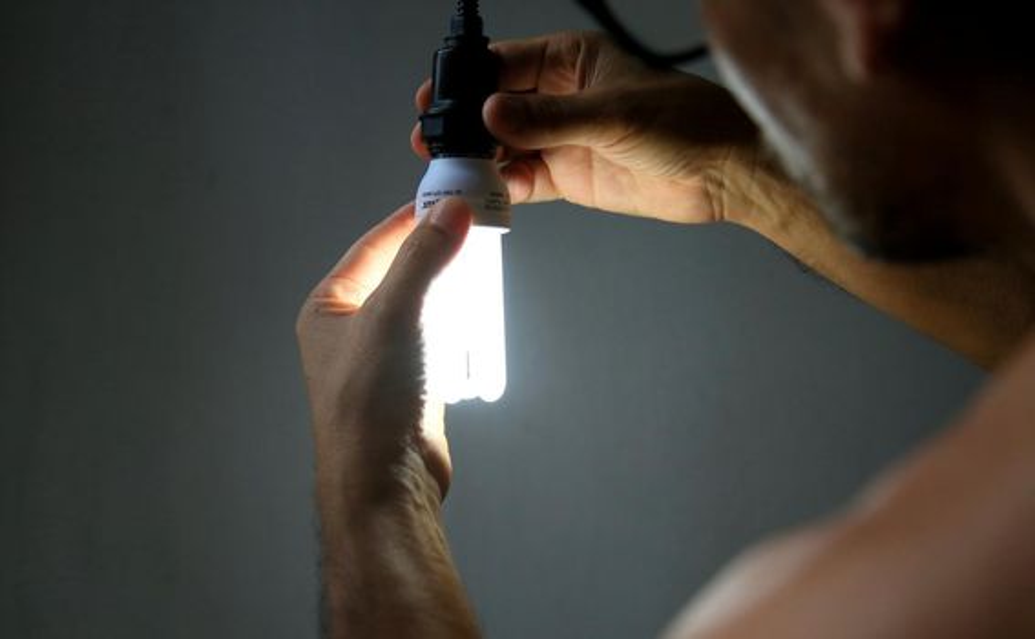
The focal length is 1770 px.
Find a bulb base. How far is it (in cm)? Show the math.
Position in the image: (468, 188)
Endpoints: (424, 174), (510, 203)
Size in the image = √((510 − 424)² + (203 − 174)²) = 91 px
Real size ≈ 4.6 cm
Depth = focal length × real size / size in the image = 1770 × 4.6 / 91 = 89.5 cm
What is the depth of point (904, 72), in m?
0.655
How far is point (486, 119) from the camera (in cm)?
92.1
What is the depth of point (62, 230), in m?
1.338
